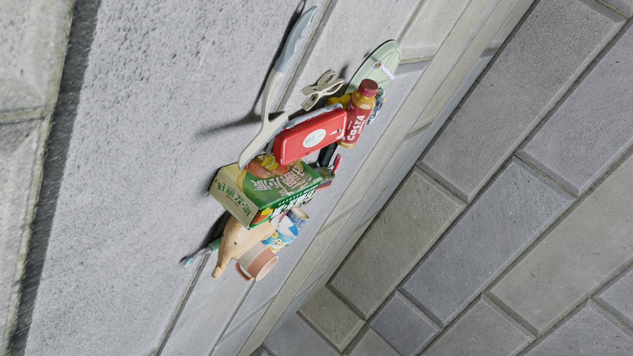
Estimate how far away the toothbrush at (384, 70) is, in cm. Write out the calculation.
Opposite edges: (373, 63), (395, 77)
True size across the line of sight ≈ 6.3 cm
Size in the image = √((395 - 373)² + (77 - 63)²) = 26 px
Focal length ≈ 450 px
Depth = focal length × true size / size in the image = 450 × 6.3 / 26 = 109.0 cm
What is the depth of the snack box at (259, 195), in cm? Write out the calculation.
Opposite edges: (221, 205), (306, 163)
True size across the line of sight ≈ 19.4 cm
Size in the image = √((306 - 221)² + (205 - 163)²) = 95 px
Depth = focal length × true size / size in the image = 450 × 19.4 / 95 = 91.9 cm
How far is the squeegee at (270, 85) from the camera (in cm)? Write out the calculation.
Opposite edges: (310, 8), (257, 154)
True size across the line of sight ≈ 25.4 cm
Size in the image = √((310 - 257)² + (154 - 8)²) = 155 px
Depth = focal length × true size / size in the image = 450 × 25.4 / 155 = 73.7 cm
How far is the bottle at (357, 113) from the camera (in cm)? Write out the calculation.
Opposite edges: (371, 79), (344, 147)
True size across the line of sight ≈ 16.4 cm
Size in the image = √((371 - 344)² + (147 - 79)²) = 73 px
Depth = focal length × true size / size in the image = 450 × 16.4 / 73 = 101.1 cm
